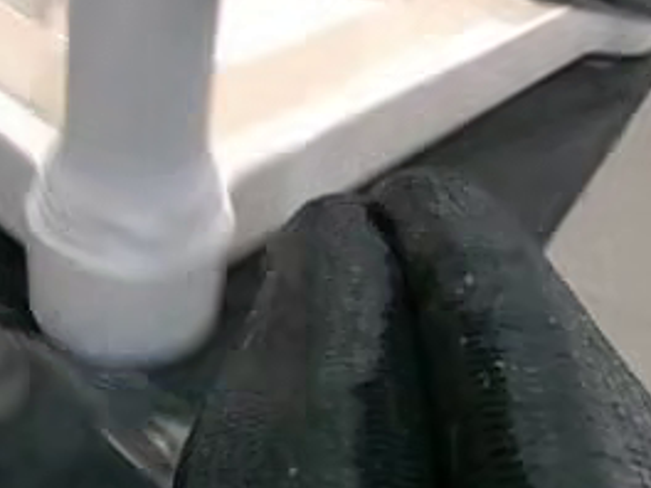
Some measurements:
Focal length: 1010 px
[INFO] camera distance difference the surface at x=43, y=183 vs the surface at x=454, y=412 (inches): 7.4
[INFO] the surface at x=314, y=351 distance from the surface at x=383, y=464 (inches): 0.4
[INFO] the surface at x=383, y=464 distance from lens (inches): 2.5
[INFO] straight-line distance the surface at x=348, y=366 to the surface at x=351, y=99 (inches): 10.7
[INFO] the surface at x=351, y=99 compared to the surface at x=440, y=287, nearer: surface at x=440, y=287
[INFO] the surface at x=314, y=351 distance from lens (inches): 2.8
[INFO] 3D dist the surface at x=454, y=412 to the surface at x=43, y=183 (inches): 8.1
